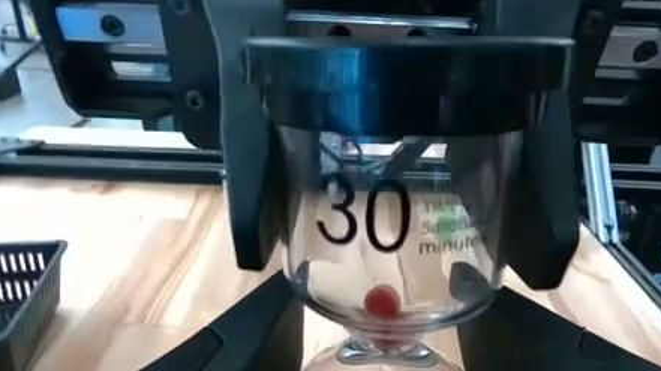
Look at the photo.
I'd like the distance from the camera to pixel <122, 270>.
approximately 17.3 in
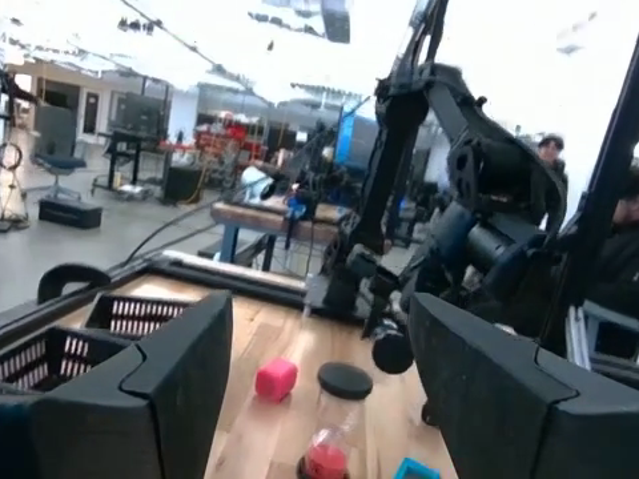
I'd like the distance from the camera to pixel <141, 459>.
approximately 2.1 in
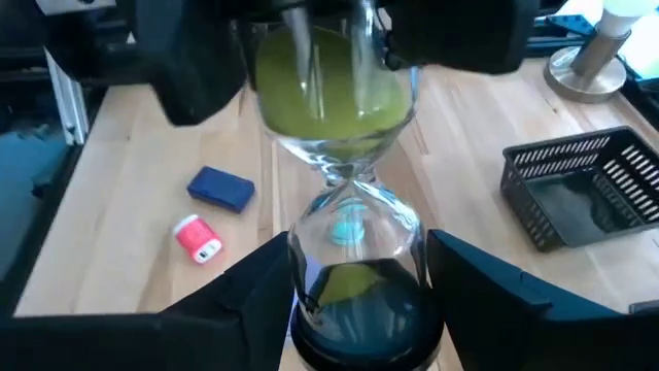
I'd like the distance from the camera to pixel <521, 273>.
approximately 2.9 in
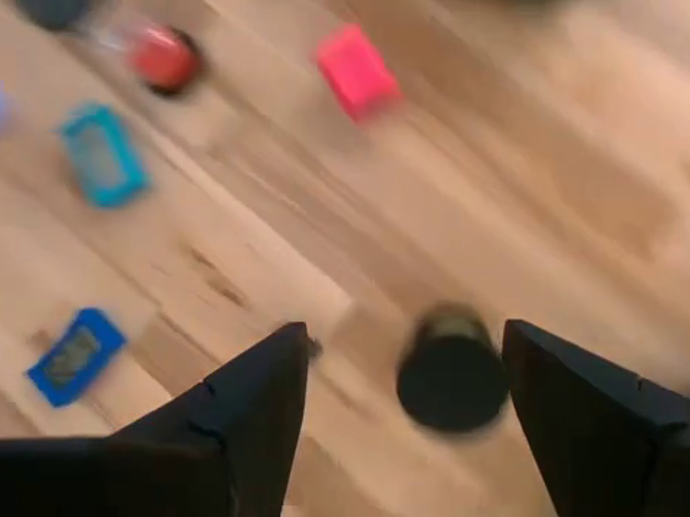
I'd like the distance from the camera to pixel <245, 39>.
approximately 12.2 in
